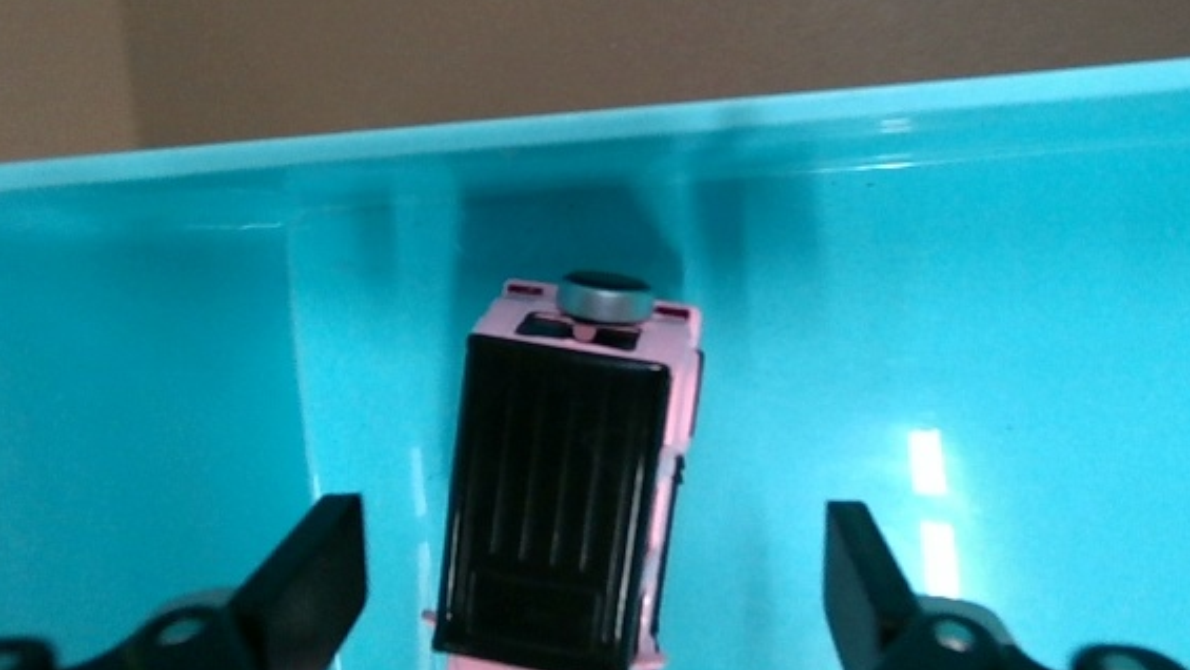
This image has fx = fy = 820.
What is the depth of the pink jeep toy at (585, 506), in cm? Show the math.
True size ≈ 4.4 cm
Endpoints: (452, 490), (670, 517)
Size in pixels = √((670 - 452)² + (517 - 490)²) = 220 px
Depth = focal length · true size / size in pixels = 820 · 4.4 / 220 = 16.4 cm
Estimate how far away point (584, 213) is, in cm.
21.0
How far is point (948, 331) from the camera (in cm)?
20.4
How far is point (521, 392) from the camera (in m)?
0.160
